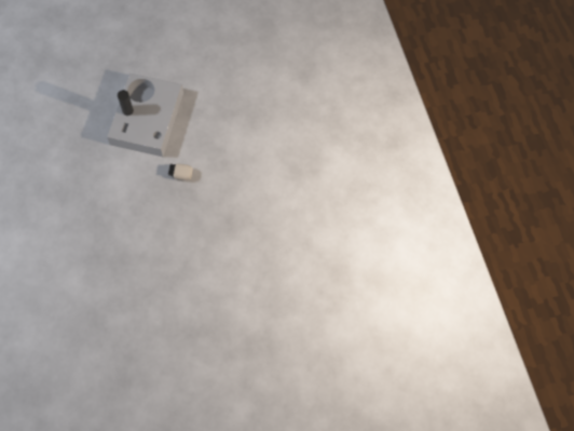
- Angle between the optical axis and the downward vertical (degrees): 21
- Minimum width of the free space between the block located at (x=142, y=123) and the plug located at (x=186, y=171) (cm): 2
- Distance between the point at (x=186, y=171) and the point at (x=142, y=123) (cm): 11
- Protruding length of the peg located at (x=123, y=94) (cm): 5
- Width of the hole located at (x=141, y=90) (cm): 4
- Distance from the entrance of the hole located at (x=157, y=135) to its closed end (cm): 1
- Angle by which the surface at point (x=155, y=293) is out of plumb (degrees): 90
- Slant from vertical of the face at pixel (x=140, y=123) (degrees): 90
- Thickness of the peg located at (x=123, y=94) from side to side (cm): 2
